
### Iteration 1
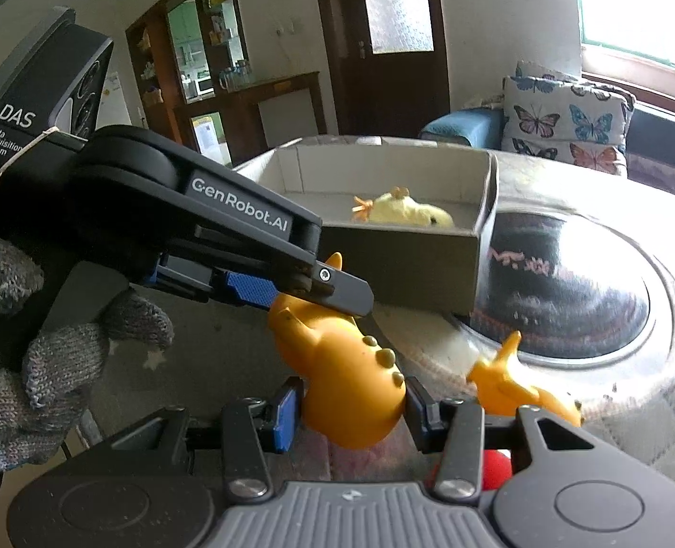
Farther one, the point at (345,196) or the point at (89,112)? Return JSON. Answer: {"result": "point at (345,196)"}
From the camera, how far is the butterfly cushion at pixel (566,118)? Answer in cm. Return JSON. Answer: {"result_cm": 118.8}
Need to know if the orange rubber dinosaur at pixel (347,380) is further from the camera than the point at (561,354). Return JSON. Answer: {"result": false}
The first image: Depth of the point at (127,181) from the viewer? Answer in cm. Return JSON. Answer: {"result_cm": 7.9}
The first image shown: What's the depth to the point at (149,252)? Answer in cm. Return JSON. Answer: {"result_cm": 11.9}

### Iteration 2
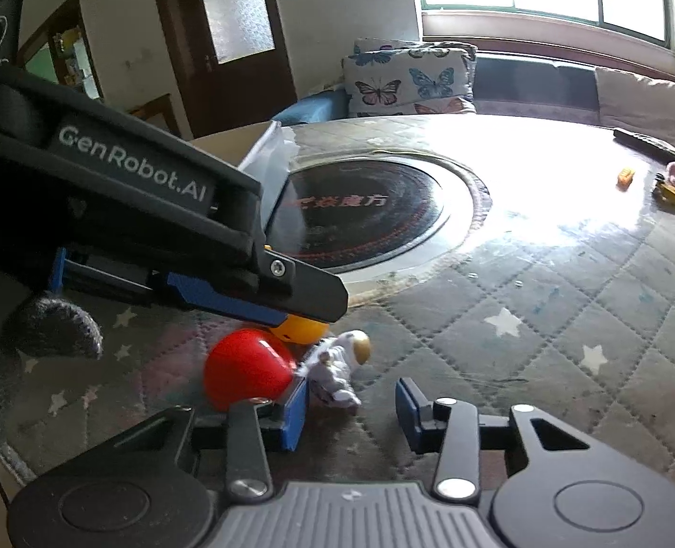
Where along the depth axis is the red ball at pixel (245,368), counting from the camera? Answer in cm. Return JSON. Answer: {"result_cm": 16.5}
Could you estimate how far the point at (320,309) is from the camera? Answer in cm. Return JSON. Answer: {"result_cm": 11.9}
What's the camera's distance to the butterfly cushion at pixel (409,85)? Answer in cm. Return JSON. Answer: {"result_cm": 143.0}

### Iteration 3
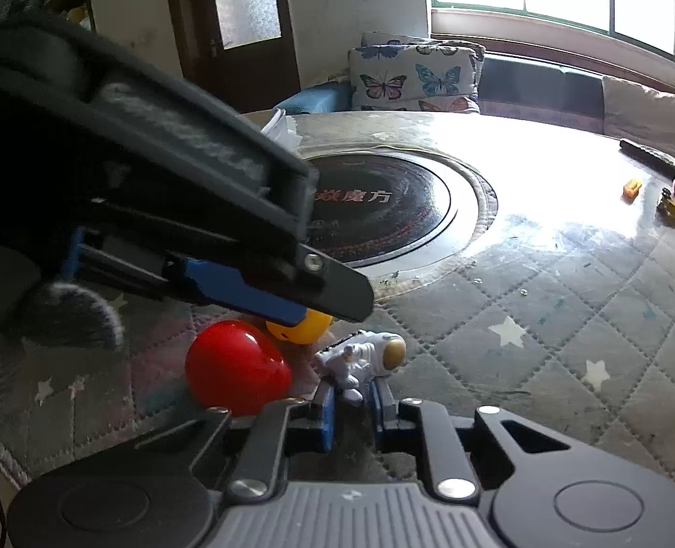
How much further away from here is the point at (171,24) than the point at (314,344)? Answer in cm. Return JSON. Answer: {"result_cm": 157.6}
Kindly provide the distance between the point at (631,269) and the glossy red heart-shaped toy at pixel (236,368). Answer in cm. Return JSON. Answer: {"result_cm": 29.1}

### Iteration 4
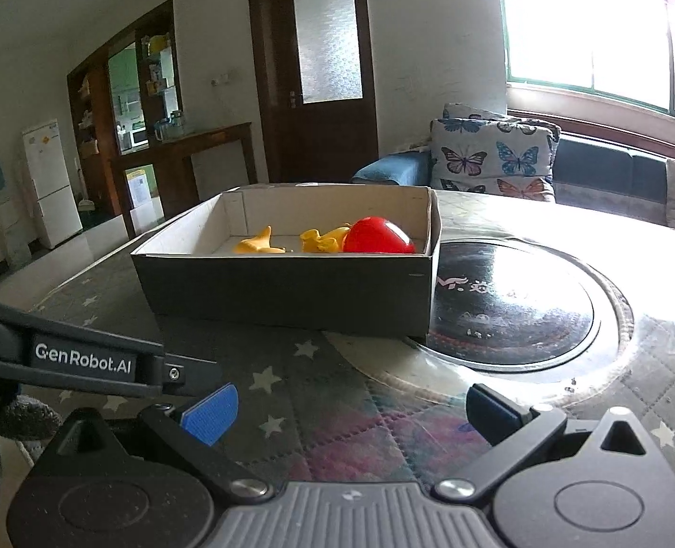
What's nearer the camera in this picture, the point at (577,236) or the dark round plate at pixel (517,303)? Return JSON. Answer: {"result": "dark round plate at pixel (517,303)"}
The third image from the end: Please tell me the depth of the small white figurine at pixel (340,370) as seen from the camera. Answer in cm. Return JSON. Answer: {"result_cm": 15.7}
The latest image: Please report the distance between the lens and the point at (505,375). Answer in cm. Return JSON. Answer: {"result_cm": 22.4}
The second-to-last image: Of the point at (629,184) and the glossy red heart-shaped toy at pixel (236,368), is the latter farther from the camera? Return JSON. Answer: {"result": false}
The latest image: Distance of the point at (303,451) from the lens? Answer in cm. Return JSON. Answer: {"result_cm": 18.5}
